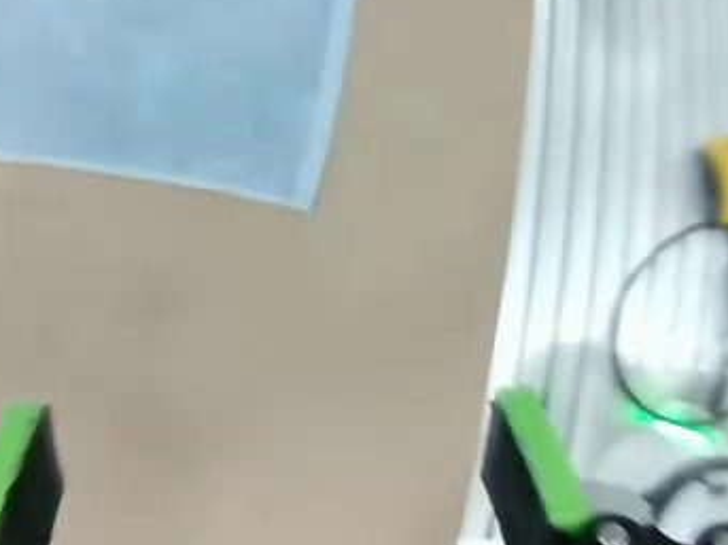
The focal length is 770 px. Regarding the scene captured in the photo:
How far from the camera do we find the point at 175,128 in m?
0.577

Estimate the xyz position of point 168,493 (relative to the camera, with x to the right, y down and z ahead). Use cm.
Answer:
(-14.7, 17.3, 56.8)

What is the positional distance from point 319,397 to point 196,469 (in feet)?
0.362

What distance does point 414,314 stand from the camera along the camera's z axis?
1.885 ft

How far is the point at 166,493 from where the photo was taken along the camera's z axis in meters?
0.568

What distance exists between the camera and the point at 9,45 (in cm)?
57.7

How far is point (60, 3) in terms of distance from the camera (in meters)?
0.579

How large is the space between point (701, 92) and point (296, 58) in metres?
0.430

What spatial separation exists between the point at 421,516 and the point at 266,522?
4.63 inches

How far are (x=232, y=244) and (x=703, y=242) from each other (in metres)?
0.464

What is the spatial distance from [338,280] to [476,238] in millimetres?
108

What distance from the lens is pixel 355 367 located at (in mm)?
573

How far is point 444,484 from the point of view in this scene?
570mm

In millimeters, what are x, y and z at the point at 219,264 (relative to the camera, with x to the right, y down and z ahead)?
(-108, -6, 574)

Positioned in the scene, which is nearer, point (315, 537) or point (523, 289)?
point (315, 537)

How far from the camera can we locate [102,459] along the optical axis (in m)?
0.568

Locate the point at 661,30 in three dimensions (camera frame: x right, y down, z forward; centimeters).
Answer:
(31.3, -24.1, 73.1)

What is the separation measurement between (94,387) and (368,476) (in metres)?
0.221

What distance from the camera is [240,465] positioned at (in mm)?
570

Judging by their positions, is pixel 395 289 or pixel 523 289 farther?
pixel 523 289
